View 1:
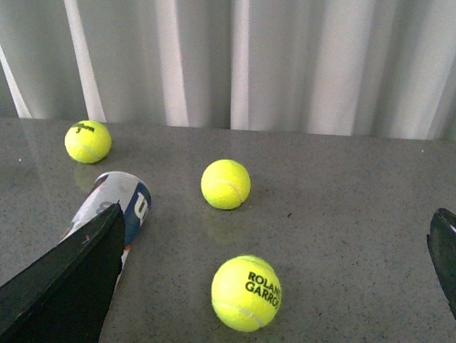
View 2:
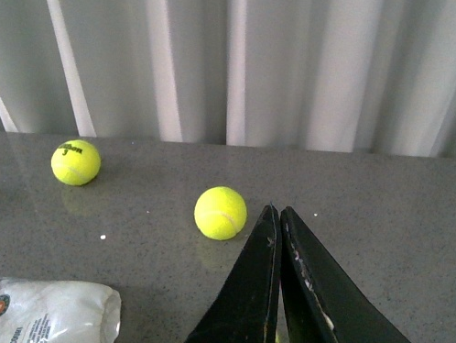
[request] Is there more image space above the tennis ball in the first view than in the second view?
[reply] yes
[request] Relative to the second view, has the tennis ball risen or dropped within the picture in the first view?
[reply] dropped
